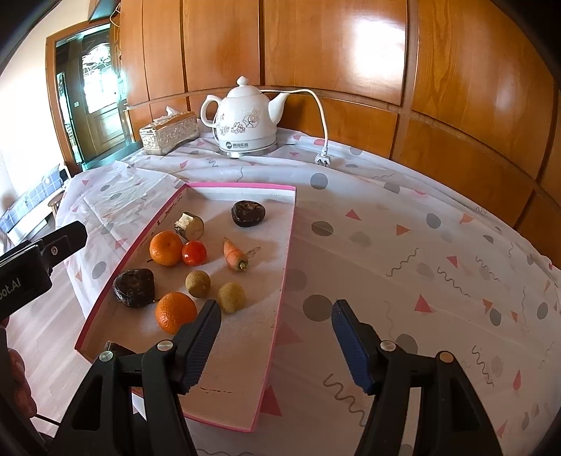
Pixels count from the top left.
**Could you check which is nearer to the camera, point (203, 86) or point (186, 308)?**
point (186, 308)

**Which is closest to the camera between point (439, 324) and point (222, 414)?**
point (222, 414)

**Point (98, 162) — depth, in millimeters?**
596

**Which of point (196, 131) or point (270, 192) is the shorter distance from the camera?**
point (270, 192)

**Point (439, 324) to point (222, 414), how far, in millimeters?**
235

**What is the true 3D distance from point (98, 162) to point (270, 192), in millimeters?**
796

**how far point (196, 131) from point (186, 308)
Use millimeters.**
631

